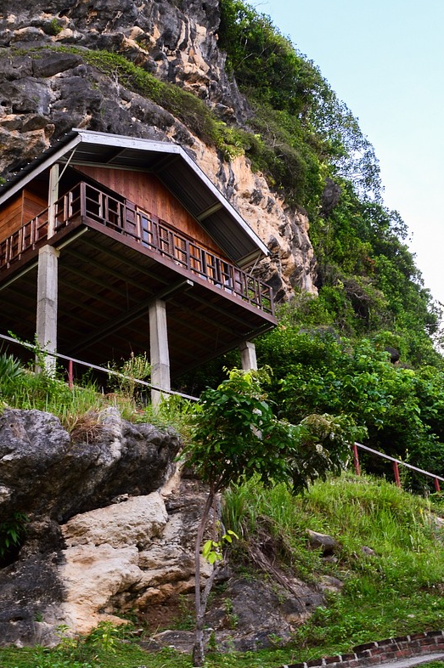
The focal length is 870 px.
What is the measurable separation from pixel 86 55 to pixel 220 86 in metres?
6.34

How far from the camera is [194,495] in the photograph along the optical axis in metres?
10.7

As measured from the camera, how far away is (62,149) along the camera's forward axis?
1688cm

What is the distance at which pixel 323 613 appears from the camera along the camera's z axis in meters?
10.0

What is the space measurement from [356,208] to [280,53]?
6712mm

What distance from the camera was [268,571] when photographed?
10385 millimetres

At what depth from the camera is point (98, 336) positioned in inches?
744

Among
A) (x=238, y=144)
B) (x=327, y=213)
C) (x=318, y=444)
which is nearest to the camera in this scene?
(x=318, y=444)

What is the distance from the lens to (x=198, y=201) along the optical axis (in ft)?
65.4

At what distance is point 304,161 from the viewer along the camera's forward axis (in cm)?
2949

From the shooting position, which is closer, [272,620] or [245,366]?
[272,620]

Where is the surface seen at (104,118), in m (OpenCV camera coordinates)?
(-2.98, -5.46, 22.18)

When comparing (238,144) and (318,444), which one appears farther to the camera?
(238,144)

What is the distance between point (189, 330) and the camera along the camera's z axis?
19475mm

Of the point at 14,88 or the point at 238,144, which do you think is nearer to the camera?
the point at 14,88

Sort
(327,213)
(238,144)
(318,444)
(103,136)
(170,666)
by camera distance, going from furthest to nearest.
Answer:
(327,213) > (238,144) > (103,136) > (318,444) > (170,666)

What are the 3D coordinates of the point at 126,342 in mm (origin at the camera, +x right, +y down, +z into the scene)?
(-2152, 182, 19522)

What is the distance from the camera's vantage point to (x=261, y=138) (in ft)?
95.8

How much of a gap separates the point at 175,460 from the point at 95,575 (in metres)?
1.78

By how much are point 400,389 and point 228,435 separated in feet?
37.2

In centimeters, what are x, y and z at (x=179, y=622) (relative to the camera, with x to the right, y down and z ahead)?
(-46, 315, 947)

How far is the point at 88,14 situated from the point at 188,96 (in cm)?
393

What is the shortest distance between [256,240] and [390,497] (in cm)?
798
